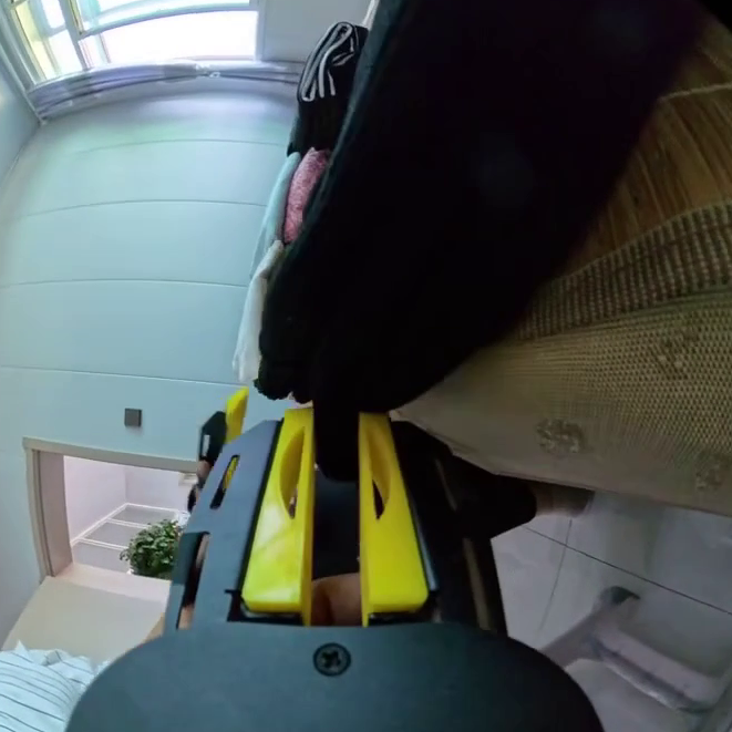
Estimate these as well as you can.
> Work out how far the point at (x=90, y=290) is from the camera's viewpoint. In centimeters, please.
Approximately 178 cm.
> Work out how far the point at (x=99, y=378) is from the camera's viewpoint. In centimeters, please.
Approximately 174 cm.
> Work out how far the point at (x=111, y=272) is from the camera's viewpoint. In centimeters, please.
Approximately 185 cm.
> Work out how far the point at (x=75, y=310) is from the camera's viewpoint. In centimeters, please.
Approximately 173 cm.
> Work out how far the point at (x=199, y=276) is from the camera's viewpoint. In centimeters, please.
Approximately 204 cm.
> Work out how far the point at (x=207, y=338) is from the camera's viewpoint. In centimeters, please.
Approximately 201 cm.
